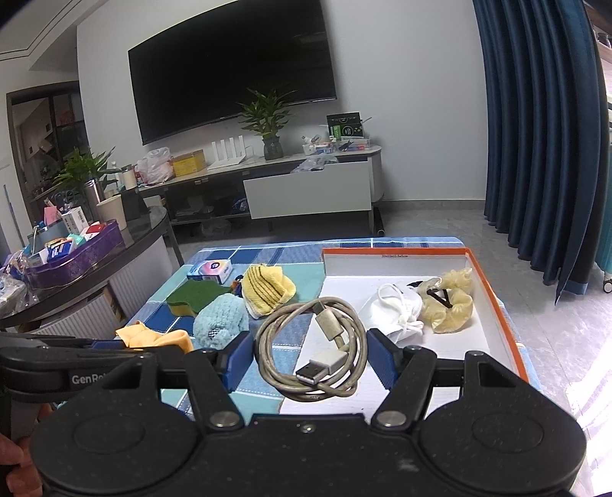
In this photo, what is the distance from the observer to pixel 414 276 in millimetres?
417

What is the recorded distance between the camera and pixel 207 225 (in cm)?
174.3

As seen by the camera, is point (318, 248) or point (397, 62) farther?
point (397, 62)

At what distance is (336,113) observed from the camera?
1493 mm

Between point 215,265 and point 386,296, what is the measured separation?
0.33 m

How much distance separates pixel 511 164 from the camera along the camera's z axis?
1.10 metres

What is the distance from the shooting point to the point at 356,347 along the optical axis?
13.3 cm

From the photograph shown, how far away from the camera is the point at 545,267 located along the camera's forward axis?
3.052 ft

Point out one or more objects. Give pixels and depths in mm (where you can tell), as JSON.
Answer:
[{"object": "pale yellow scrunchie", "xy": [451, 306], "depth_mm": 307}, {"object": "coiled grey USB cable", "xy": [314, 348]}, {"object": "white face mask", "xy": [394, 310], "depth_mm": 304}]

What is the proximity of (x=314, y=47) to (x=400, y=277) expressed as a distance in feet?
4.94

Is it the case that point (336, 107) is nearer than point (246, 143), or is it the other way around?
point (336, 107)

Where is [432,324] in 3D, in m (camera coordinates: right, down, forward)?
(0.146, 0.067, 0.310)

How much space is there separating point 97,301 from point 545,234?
153.5 cm

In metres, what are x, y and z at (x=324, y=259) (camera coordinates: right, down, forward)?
(0.025, -0.013, 0.447)

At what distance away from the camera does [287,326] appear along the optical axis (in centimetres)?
37.1

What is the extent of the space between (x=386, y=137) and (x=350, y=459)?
1.75 meters

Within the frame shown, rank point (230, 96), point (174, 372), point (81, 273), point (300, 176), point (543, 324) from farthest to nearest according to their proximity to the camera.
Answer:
point (230, 96) → point (300, 176) → point (543, 324) → point (81, 273) → point (174, 372)

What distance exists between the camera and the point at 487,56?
969 millimetres
